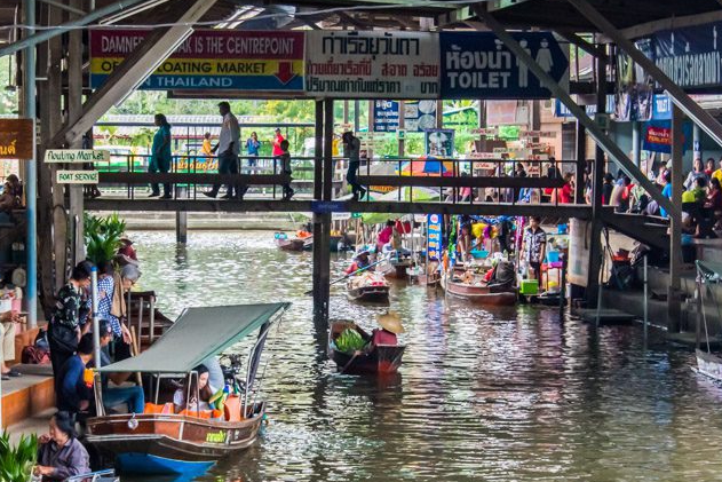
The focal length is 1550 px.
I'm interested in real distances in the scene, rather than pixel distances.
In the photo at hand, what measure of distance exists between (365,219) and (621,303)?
15.5 metres

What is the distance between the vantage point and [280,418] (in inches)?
835

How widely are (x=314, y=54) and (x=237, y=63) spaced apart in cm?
147

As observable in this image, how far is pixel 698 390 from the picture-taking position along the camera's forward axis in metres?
23.4

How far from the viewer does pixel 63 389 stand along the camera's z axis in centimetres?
1743

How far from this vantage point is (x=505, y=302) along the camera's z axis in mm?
36587

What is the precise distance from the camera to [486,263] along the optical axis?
40.8 meters

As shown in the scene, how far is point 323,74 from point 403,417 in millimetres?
10149

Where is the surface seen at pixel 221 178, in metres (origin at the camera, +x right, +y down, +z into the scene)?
(-2.59, -1.17, 28.96)

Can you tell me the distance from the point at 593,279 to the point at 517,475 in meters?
17.4

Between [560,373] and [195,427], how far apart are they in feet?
31.2

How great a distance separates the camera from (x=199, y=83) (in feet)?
96.8

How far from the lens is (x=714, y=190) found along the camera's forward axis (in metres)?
32.6

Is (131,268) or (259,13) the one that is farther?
(259,13)

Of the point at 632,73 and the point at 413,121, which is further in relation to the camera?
the point at 413,121

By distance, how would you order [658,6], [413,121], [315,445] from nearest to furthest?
[315,445]
[658,6]
[413,121]

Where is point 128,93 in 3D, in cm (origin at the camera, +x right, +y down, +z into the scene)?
(-320, -203, 2157)

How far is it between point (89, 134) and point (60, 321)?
718 cm

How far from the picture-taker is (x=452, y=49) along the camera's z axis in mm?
30211

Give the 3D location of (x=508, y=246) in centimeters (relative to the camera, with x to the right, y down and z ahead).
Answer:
(407, 16, 4257)

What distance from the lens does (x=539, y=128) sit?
5150 centimetres

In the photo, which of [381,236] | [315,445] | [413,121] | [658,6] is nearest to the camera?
[315,445]

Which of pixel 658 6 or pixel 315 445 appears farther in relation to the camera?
pixel 658 6
